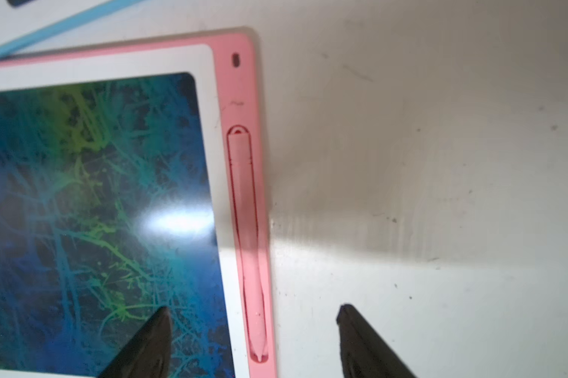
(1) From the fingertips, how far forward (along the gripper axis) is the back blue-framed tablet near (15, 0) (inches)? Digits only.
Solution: 2.1
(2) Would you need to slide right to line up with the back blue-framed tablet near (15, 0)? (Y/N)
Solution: N
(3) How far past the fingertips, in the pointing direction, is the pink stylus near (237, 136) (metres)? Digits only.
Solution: 0.041
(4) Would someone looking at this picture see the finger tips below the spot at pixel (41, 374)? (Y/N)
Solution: N
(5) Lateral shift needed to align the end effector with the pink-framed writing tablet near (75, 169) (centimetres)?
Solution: left by 8.2
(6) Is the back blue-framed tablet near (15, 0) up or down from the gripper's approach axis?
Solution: up
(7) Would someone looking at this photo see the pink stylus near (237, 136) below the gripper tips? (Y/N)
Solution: N
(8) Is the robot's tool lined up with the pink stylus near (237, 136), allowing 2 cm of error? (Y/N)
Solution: N
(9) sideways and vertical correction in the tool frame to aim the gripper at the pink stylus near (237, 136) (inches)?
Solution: left by 0.2 / up by 2.2
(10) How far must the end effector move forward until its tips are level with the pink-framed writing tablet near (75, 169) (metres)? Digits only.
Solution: 0.045
